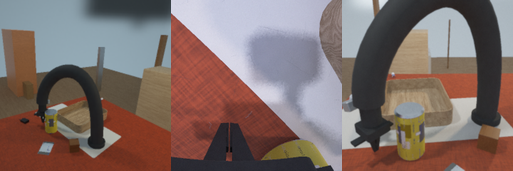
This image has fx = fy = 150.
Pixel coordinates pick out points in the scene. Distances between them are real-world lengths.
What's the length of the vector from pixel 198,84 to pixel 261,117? 5.8cm
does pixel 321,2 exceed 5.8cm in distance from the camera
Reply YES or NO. YES
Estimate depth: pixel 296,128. 13.0cm
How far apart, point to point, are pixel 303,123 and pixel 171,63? 12.2cm
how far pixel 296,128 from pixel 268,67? 6.3cm
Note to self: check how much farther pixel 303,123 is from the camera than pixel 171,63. 3.4cm
